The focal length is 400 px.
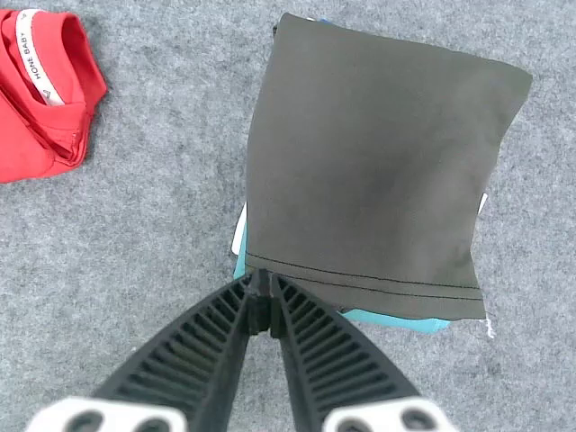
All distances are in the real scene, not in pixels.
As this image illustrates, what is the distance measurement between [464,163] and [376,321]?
4.30 inches

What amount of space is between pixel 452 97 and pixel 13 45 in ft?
0.851

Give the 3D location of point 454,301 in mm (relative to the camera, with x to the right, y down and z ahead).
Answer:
(90, 48, 232)

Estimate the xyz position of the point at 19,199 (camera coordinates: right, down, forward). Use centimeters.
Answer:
(-17.8, -1.1, 26.1)

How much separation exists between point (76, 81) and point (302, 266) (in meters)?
0.176

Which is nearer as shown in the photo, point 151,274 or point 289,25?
point 289,25

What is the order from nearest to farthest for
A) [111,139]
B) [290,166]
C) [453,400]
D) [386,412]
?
1. [386,412]
2. [290,166]
3. [111,139]
4. [453,400]

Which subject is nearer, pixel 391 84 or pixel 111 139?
pixel 391 84

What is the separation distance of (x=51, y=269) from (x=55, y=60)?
0.130 m

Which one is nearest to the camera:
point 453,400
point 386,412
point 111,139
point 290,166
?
point 386,412

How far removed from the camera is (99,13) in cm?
27.6

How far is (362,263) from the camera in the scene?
0.238 metres

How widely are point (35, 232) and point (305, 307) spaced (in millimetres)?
226

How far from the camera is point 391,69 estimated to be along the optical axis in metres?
0.246

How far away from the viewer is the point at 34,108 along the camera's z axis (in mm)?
240

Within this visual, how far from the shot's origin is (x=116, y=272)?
0.894ft

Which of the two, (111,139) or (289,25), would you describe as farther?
(111,139)

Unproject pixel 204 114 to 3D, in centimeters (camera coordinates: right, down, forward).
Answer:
(-6.6, -7.2, 28.9)

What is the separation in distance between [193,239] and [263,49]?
0.149 meters

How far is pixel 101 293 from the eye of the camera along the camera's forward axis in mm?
270

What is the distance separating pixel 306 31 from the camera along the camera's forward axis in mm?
245

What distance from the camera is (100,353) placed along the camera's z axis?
10.52 inches

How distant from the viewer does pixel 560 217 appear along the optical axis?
35.6 centimetres
